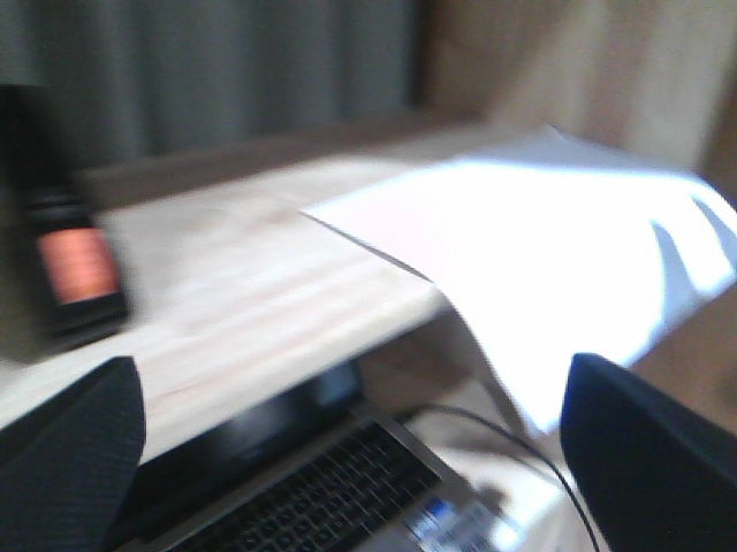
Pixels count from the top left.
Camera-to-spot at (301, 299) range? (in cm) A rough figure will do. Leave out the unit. 28
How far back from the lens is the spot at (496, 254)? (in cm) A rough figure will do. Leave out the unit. 33
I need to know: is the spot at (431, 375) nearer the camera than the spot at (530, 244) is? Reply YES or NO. NO
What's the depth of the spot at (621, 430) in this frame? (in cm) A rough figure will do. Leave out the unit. 10
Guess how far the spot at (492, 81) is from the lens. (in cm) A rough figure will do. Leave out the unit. 58
